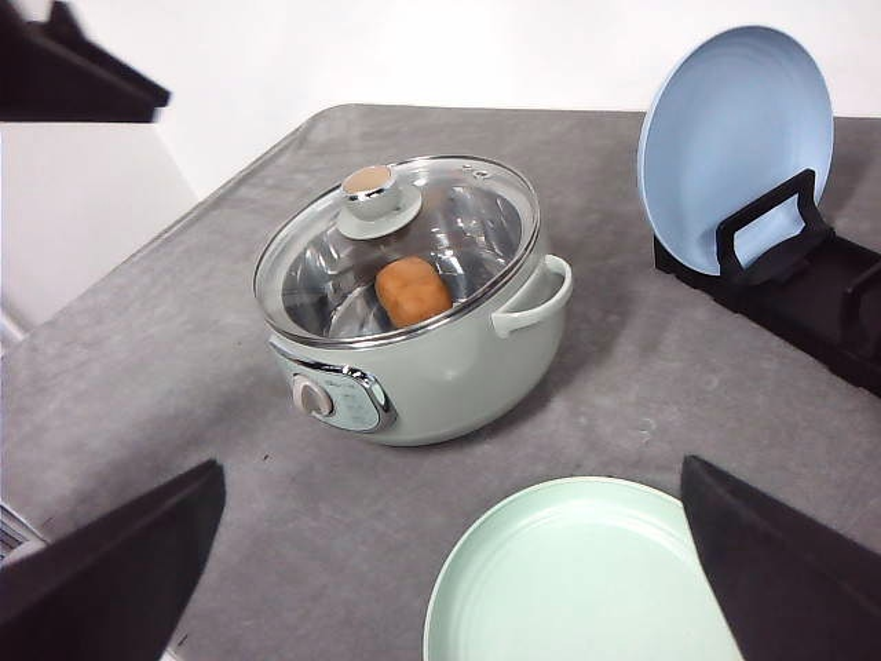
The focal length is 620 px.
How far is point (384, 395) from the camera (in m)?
0.45
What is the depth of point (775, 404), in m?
0.46
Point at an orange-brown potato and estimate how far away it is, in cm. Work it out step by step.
Position in the image: (410, 289)
Opposite edges: (383, 304), (438, 276)
Size in pixels = sqrt((438 - 383)**2 + (304 - 276)**2) = 62 px
True size ~ 5.4 cm
Distance = focal length * true size / size in pixels = 620 * 5.4 / 62 = 54.0 cm
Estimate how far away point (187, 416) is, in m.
0.63
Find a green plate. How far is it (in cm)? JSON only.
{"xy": [580, 568], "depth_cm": 40.6}
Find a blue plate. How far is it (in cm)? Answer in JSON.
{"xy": [738, 120], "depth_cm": 53.7}
